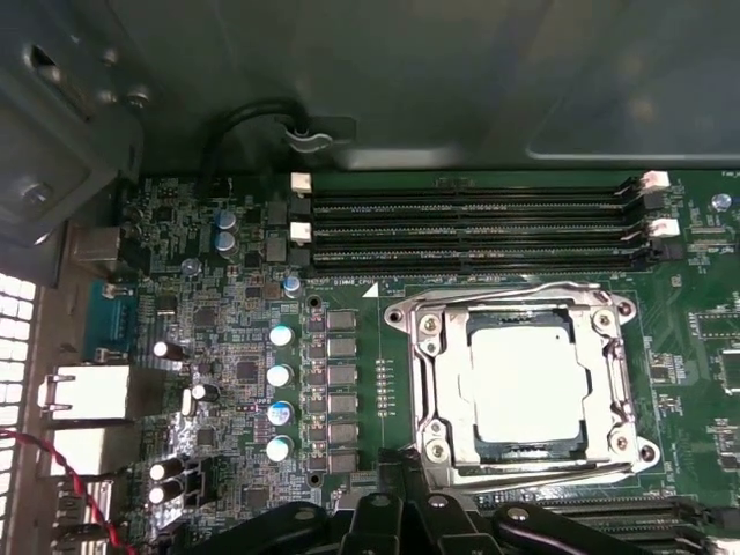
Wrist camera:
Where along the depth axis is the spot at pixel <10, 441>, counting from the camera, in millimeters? That's 131 mm.
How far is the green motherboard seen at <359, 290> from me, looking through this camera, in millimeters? Maybe 185 mm.
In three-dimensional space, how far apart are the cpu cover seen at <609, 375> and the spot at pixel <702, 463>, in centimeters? Somewhere around 4.9 cm.
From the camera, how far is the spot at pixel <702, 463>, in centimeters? About 17.4 cm.
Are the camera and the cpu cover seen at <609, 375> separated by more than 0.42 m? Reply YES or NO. NO
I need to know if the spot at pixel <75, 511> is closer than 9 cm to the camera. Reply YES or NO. NO
